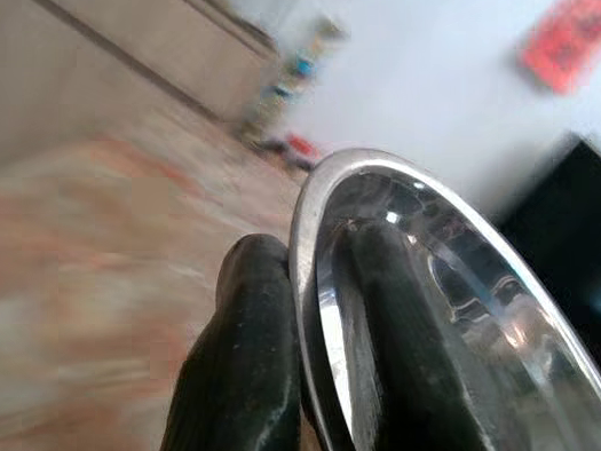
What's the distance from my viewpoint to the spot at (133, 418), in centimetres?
~23.6 centimetres.
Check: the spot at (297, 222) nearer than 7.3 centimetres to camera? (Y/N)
N.
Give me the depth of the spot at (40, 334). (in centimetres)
~24.1 centimetres.
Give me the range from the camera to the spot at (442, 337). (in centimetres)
~6.3 centimetres.
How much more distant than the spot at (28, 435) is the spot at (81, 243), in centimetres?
~13.7 centimetres.
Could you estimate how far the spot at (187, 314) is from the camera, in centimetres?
~34.0 centimetres.
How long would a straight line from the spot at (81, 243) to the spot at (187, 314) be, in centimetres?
~9.3 centimetres.
